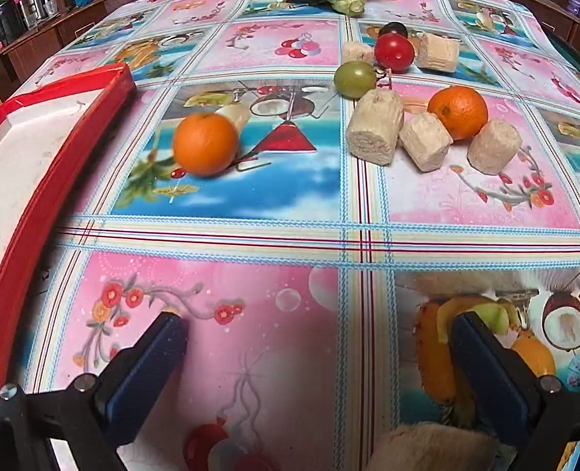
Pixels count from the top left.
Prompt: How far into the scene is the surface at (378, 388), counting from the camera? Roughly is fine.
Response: About 99 millimetres.

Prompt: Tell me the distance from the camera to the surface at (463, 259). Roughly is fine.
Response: About 123 millimetres.

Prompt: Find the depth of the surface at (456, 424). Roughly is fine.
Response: About 87 millimetres.

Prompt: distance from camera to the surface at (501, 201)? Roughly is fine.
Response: About 139 millimetres.

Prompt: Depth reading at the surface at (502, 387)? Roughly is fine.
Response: About 65 millimetres.

